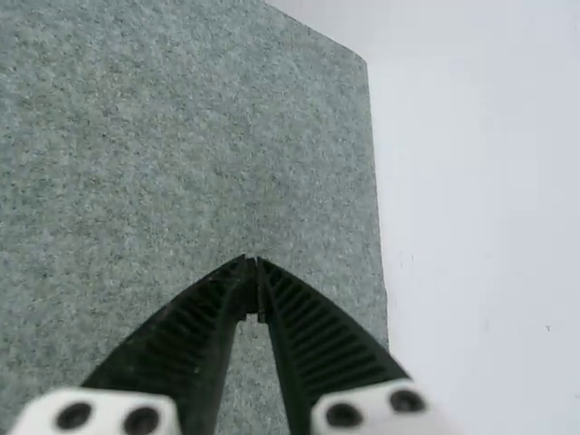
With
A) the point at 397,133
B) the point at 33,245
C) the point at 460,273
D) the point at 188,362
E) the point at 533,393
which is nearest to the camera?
the point at 188,362

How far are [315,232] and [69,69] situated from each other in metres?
0.215

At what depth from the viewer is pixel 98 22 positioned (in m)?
0.281

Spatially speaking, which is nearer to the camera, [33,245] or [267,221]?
[33,245]

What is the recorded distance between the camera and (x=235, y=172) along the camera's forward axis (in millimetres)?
318

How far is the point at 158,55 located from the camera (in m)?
0.302

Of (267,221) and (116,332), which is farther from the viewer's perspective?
(267,221)

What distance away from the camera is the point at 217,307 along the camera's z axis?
0.111 meters

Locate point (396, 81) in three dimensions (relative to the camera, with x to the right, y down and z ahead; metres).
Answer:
(0.110, -0.128, 0.406)

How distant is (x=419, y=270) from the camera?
0.361 meters

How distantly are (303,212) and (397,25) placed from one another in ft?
0.722

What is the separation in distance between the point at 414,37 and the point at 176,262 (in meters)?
0.305

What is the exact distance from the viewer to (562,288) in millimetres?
281

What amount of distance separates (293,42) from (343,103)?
74 mm

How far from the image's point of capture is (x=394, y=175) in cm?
39.3

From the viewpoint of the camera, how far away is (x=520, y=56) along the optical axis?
0.322 m

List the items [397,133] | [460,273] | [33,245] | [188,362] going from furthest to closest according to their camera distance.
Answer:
1. [397,133]
2. [460,273]
3. [33,245]
4. [188,362]

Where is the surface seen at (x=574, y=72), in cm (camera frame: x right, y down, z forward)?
(20.7, -9.9, 29.4)

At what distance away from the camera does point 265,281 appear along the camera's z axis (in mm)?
123

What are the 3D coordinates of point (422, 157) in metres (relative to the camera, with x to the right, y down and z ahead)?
(0.125, -0.049, 0.373)

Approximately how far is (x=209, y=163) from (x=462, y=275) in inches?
8.62

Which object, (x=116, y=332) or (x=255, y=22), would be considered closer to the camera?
(x=116, y=332)

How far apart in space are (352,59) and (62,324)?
351mm
